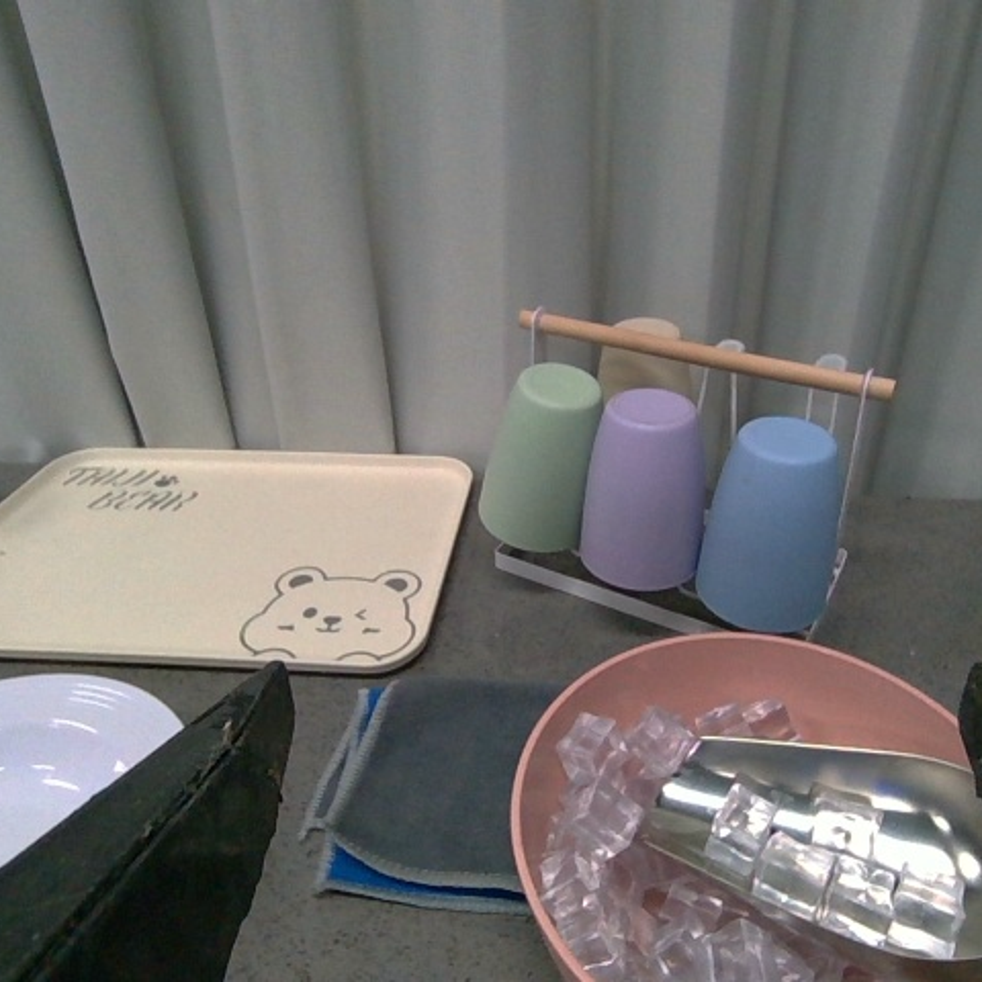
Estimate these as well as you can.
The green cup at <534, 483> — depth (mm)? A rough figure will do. about 512 mm
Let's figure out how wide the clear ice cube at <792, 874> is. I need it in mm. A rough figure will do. about 25 mm
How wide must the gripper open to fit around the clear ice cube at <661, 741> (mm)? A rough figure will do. about 27 mm
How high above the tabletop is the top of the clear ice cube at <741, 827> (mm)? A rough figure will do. about 87 mm
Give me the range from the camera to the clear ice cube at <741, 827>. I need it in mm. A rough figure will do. about 316 mm
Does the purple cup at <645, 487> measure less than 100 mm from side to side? yes
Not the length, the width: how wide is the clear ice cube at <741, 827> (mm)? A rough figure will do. about 19 mm
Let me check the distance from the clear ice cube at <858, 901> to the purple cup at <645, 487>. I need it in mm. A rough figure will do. about 239 mm
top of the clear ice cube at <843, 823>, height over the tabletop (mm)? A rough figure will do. about 92 mm
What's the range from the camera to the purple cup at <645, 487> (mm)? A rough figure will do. about 467 mm
